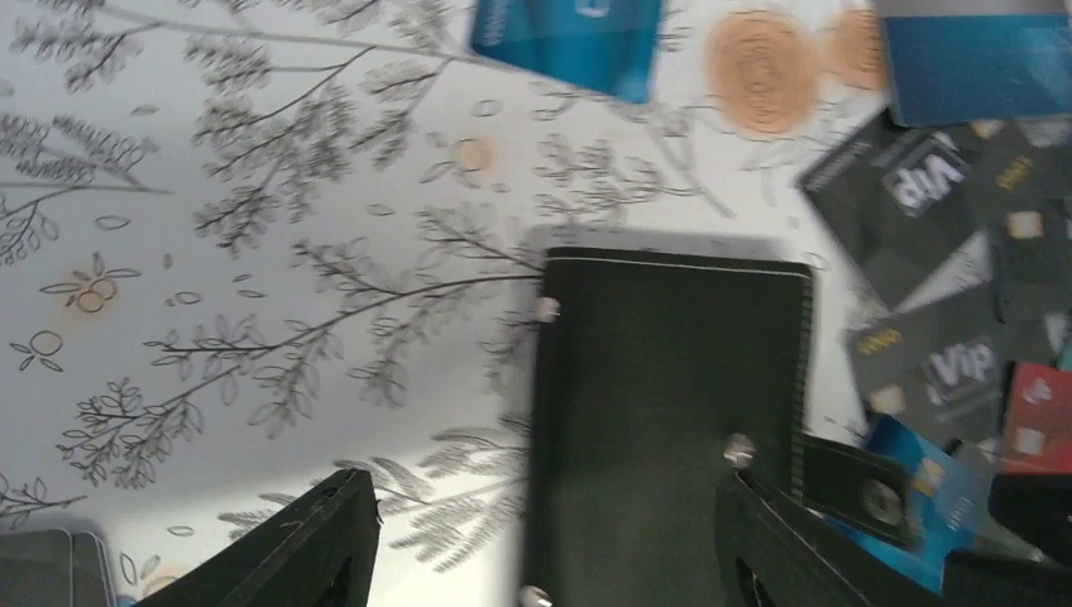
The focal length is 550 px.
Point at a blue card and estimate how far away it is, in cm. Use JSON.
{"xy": [582, 41], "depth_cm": 15.4}
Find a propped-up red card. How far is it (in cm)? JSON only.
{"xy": [1037, 436], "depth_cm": 19.2}
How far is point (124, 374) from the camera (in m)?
0.127
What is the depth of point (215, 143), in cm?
13.2
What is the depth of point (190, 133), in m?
0.130
